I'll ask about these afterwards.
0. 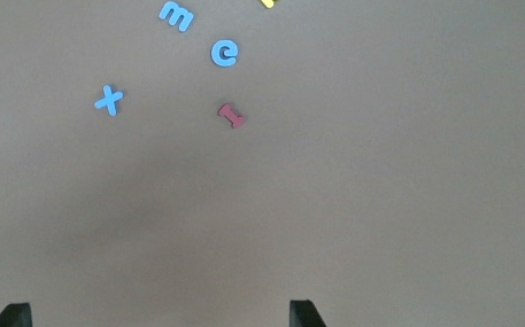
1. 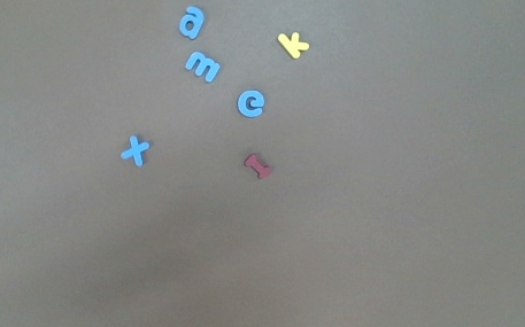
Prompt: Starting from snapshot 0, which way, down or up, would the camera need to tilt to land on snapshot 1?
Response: up

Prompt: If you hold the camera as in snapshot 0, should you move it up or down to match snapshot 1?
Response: up

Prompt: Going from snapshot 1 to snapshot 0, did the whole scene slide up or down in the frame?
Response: up

